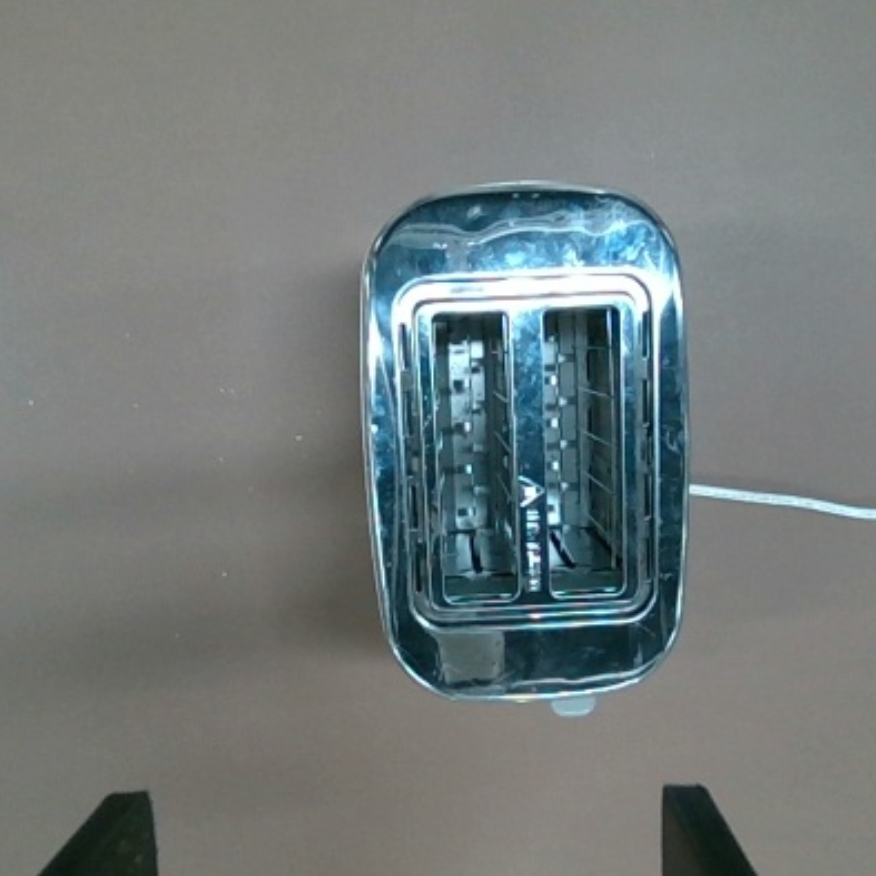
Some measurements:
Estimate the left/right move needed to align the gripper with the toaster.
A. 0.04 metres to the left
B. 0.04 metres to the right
B.
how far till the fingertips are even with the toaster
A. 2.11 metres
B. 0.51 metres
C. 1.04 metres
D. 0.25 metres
D.
